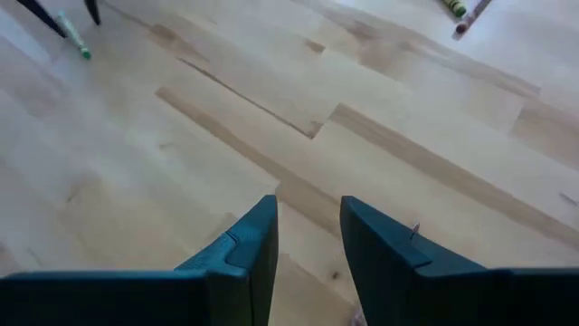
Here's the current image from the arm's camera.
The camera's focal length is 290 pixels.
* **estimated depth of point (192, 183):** 25.0 centimetres
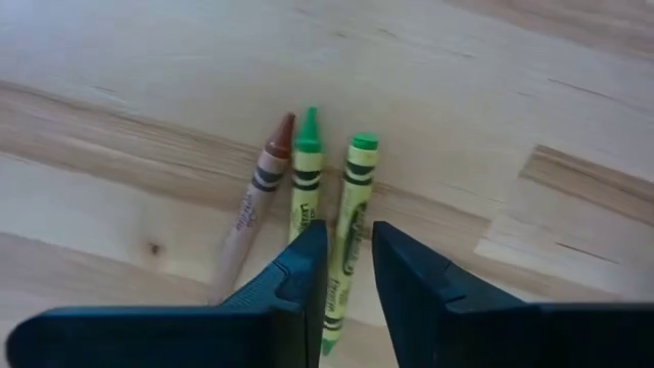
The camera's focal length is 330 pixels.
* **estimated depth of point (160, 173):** 11.3 centimetres
